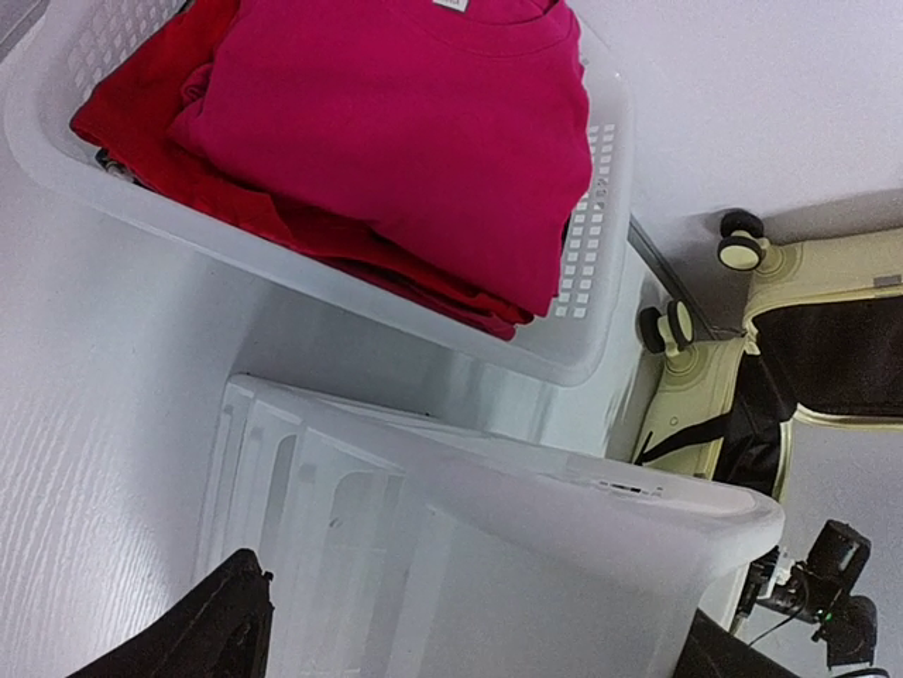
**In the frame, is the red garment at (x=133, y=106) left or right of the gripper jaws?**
left

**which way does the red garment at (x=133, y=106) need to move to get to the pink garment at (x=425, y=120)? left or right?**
right

